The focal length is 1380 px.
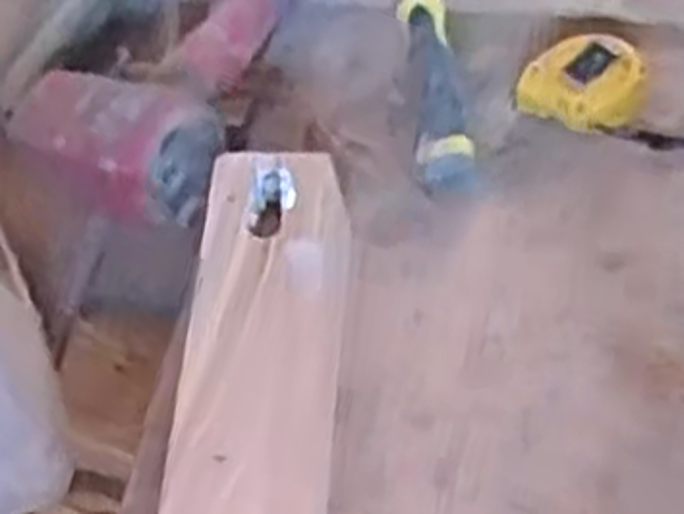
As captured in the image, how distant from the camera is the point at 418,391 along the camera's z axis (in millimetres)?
679

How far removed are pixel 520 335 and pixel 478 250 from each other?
0.056 metres

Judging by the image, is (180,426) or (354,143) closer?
(180,426)

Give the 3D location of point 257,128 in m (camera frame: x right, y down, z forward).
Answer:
(-0.047, -0.073, 0.797)

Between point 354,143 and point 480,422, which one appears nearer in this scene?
point 480,422

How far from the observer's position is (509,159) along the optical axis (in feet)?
2.489

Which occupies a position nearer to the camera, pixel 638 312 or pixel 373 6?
pixel 638 312

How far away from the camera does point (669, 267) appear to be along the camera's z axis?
0.713 meters

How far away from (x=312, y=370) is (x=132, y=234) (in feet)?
0.584

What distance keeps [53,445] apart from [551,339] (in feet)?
0.810

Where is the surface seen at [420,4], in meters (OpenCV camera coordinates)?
(0.045, -0.143, 0.795)

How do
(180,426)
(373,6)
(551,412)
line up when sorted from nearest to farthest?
(180,426) → (551,412) → (373,6)

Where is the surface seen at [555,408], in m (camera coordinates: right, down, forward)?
(0.104, 0.074, 0.665)

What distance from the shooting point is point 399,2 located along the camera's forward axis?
81.8 cm

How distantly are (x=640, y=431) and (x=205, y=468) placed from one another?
0.211 m

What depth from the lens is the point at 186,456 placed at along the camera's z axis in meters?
0.595

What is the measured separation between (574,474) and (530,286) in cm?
10.9

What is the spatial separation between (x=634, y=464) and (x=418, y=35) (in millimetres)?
289

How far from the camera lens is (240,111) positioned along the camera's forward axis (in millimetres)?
797

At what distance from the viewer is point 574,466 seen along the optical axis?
65.0 cm

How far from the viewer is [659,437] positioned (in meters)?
0.655

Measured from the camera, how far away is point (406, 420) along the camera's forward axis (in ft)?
2.206

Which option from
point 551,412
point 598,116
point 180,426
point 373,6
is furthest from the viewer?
point 373,6
